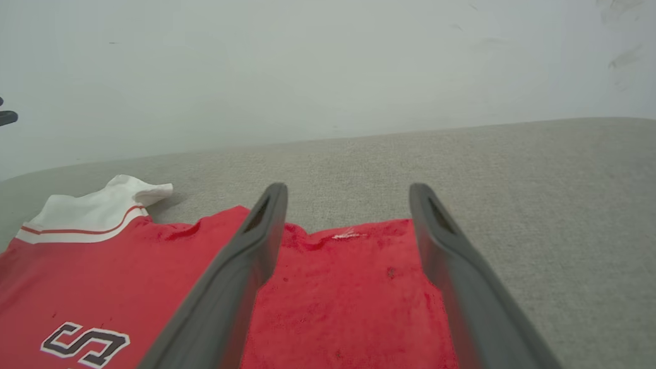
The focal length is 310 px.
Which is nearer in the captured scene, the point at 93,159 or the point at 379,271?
the point at 379,271

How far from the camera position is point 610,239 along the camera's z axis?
7.95 inches

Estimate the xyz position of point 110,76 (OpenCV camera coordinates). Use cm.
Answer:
(-42.5, -21.3, 60.6)

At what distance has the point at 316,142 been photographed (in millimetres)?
426

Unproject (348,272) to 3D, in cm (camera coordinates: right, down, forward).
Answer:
(1.4, 6.2, 21.7)

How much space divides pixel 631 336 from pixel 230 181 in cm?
36.6

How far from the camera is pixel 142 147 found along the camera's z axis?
0.69 meters

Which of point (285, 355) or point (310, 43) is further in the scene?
point (310, 43)

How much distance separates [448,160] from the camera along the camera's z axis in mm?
320

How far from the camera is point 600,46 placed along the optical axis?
0.43 m

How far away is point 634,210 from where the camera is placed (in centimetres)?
21.8

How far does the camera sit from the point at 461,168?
0.30 meters

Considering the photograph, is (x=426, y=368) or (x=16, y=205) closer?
(x=426, y=368)

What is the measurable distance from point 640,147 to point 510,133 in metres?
0.12

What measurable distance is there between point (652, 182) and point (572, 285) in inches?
5.96

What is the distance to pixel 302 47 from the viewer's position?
20.20 inches

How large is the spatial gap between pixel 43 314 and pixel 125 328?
8.5 centimetres
